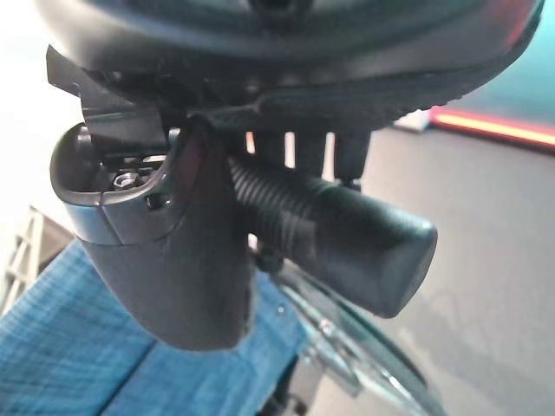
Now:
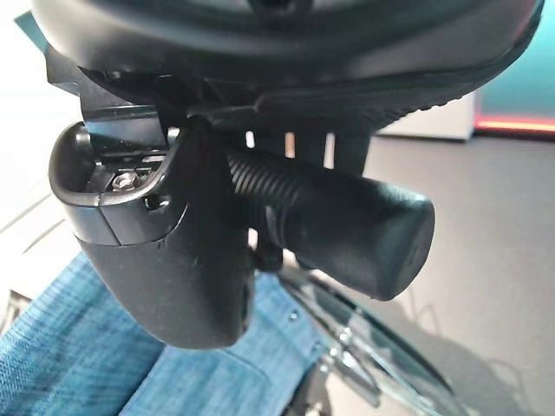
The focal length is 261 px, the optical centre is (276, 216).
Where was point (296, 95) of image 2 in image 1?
on the gripper
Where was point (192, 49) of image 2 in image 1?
on the gripper
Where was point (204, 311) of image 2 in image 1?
on the gripper
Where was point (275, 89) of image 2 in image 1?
on the gripper
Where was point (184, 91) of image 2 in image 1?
on the gripper
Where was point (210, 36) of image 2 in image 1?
on the gripper
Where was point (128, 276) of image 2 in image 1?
on the gripper
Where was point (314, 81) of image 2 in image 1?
on the gripper
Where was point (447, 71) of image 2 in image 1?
on the gripper
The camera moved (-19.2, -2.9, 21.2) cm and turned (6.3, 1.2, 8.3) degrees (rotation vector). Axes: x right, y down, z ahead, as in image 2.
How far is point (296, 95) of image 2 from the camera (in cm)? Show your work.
Same point in image 1: it moves with the camera, so can't triangulate
Estimated depth: about 6.6 cm
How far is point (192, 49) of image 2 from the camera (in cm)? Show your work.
Same point in image 1: it moves with the camera, so can't triangulate
Estimated depth: about 5.2 cm
